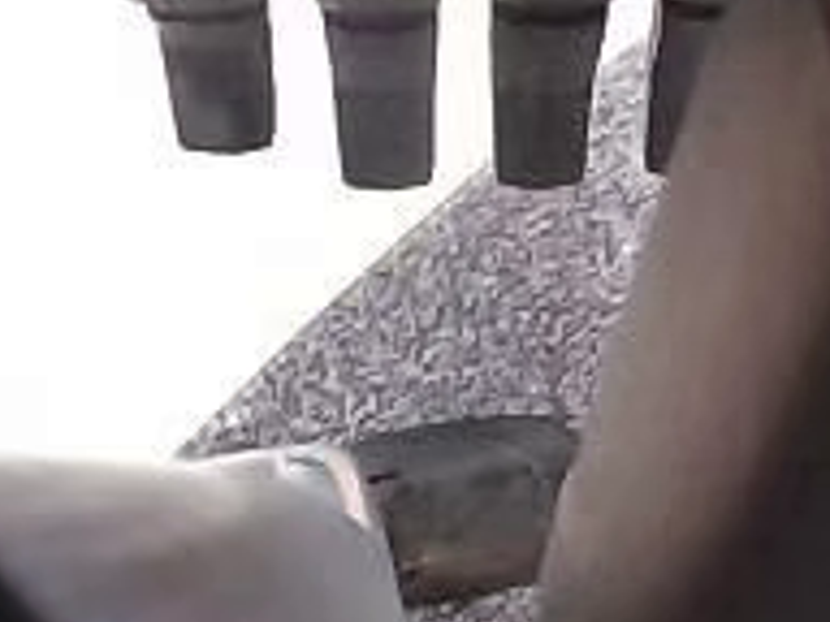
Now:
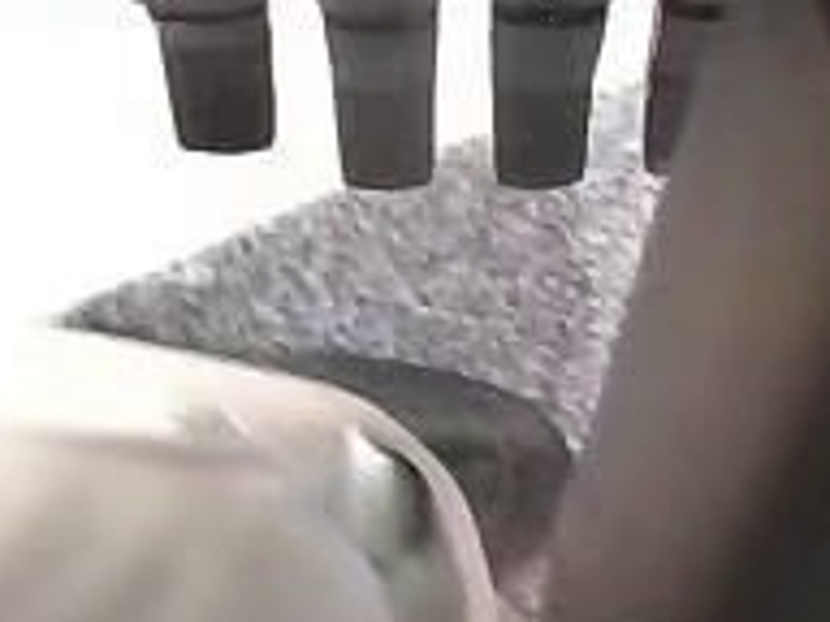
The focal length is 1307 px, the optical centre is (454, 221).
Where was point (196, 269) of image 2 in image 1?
[238, 404]
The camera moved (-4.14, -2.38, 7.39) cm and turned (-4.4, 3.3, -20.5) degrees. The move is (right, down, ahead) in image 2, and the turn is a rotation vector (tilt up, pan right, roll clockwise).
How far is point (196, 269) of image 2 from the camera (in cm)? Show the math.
Match in image 1: (238, 404)
Lens distortion: small
Without the rotation = (238, 404) rotated by (4.4, -3.3, 20.5) degrees = (130, 205)
Shift in x = 130 − 196 = -66 px
Pixels from centre = 130 − 454 = -324 px
Depth = (focal length × move right − pixels from centre × move ahead) / shift = (1307 × (-4.14) − (-324) × 7.39) / (-66) = (-5410.98 − (-2394.36)) / (-66) = -3016.62 / (-66) = 45.7 cm
